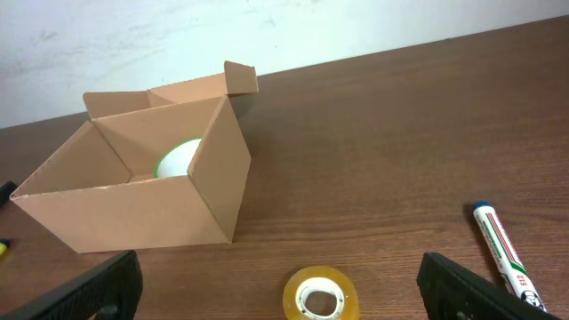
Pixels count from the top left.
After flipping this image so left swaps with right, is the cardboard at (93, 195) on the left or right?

Right.

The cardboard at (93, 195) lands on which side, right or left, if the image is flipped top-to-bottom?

Left.

